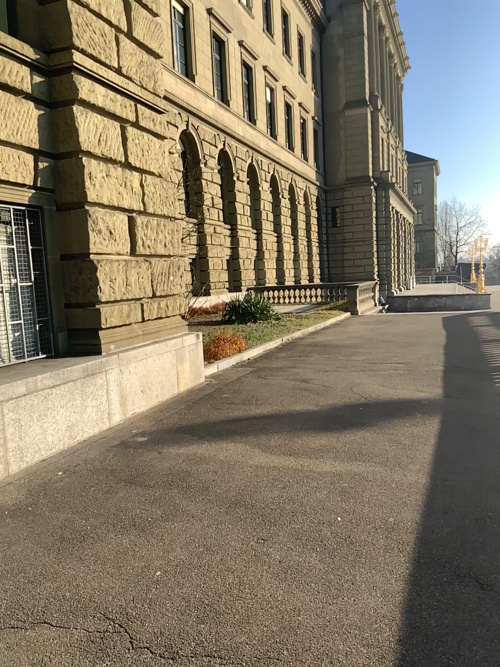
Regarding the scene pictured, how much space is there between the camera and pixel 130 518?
3428 millimetres

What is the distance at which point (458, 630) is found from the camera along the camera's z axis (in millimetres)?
2373

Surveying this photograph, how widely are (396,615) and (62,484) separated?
8.20 ft

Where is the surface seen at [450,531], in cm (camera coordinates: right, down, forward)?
(118, 120, 324)

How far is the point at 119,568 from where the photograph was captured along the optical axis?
288cm

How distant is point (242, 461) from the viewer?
14.3 ft

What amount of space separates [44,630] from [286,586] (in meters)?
1.11

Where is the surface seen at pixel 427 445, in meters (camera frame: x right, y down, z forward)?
(1.50, 1.00, 4.66)

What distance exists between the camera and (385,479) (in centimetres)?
399

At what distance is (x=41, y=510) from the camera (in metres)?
3.56

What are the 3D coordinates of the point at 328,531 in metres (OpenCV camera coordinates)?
(0.46, 1.20, 3.25)

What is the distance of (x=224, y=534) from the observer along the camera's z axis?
3.23 metres

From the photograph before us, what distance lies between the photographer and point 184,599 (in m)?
2.60

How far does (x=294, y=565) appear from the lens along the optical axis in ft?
9.47

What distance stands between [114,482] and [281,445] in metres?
1.43
